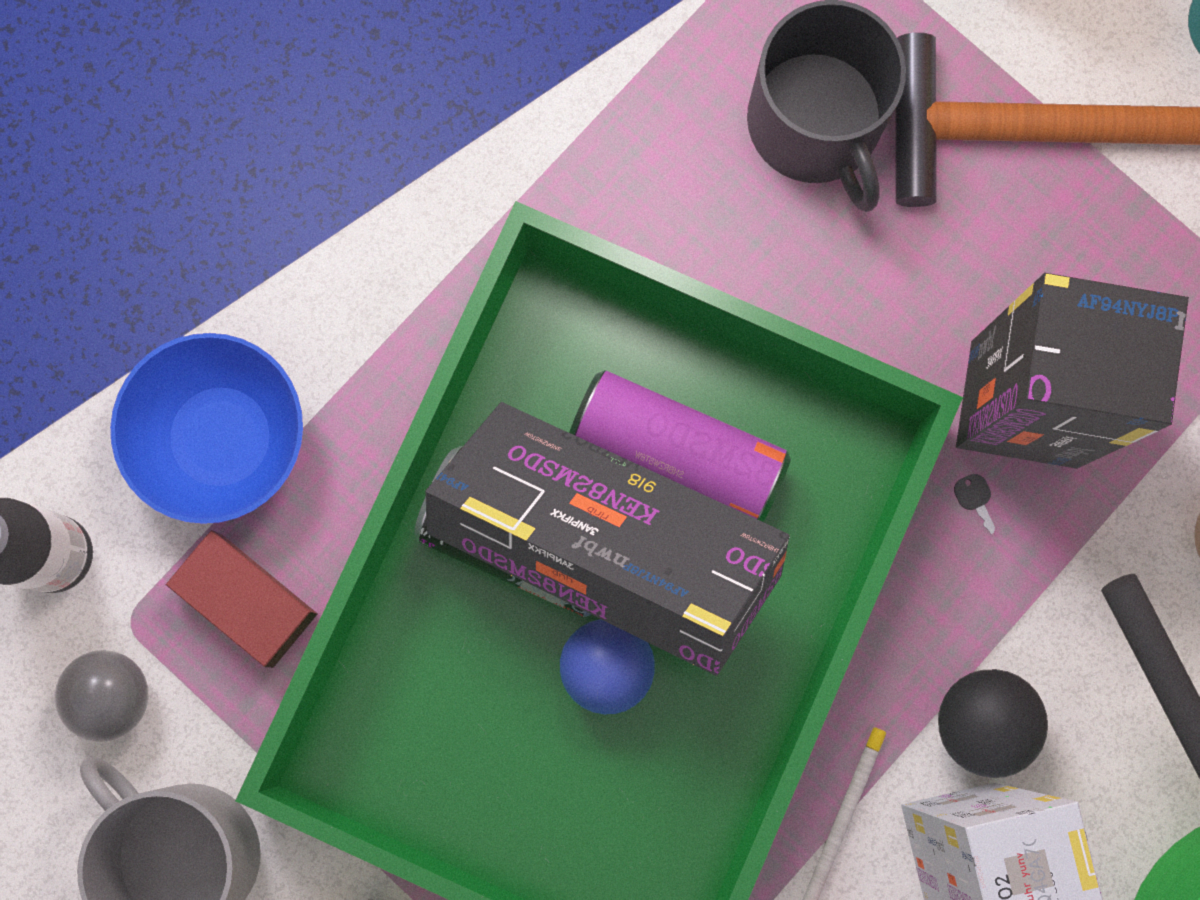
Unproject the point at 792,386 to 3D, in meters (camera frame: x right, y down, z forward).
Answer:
(0.125, -0.041, 1.192)

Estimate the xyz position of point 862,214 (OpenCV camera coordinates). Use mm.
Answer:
(173, -155, 1210)

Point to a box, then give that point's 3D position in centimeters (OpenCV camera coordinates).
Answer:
[607,536], at (0.4, 5.0, 106.7)

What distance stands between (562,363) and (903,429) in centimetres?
22.5

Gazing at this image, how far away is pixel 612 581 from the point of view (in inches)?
41.16

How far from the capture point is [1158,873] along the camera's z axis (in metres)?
1.137

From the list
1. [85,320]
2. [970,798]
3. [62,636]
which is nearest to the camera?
[970,798]

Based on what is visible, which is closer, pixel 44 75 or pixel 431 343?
pixel 431 343

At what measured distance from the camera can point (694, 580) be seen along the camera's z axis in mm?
1049

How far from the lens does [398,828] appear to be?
3.785ft

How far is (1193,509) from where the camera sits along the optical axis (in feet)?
3.893

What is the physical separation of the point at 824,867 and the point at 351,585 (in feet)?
1.126

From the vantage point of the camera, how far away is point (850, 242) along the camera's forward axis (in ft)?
3.961

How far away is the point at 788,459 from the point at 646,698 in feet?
0.580

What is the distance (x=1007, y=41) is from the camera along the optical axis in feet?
4.028

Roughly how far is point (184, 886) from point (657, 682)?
0.323 metres

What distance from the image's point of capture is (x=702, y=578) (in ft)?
3.445

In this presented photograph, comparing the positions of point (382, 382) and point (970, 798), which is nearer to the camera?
point (970, 798)
